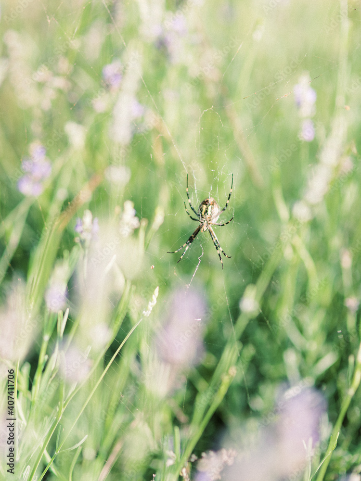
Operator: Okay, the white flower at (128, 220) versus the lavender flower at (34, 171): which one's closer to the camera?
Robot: the white flower
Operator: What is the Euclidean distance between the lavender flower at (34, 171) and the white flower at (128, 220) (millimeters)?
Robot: roughly 94mm
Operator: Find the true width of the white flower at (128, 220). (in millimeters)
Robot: roughly 9mm
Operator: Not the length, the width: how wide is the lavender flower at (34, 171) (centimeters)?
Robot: roughly 1.7cm
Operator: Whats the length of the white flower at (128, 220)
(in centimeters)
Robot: roughly 1.7cm
